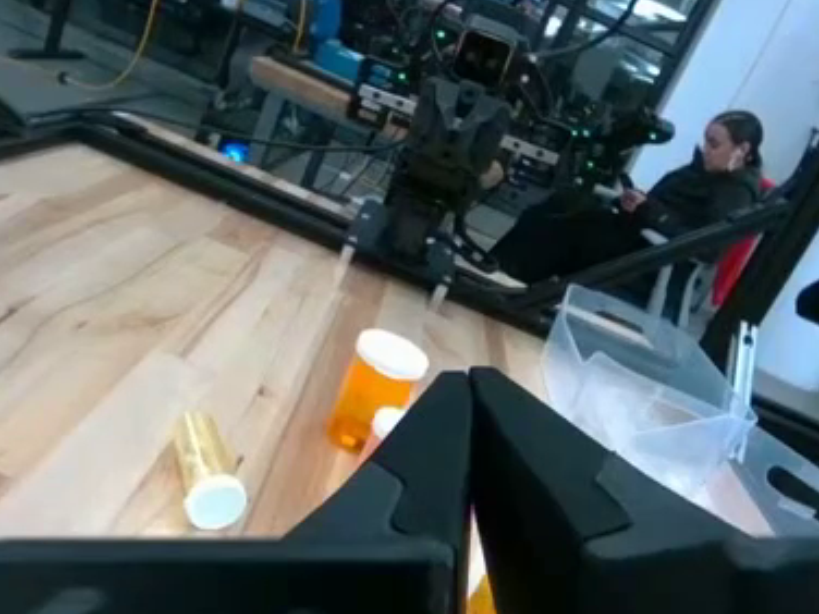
[request] From the camera's viewpoint, should the white cap at column 214, row 501 be moved left or right to close the sideways gap to the small bottle at column 388, row 366?
[reply] right
[request] If the gripper moved sideways into the white cap at column 214, row 501, which side of the gripper, right or left, would lead into the contact, as the camera sees it?
[reply] left
[request] If this photo were flipped upside down, would the small bottle at column 388, row 366 appear above the white cap at column 214, row 501?
[reply] no
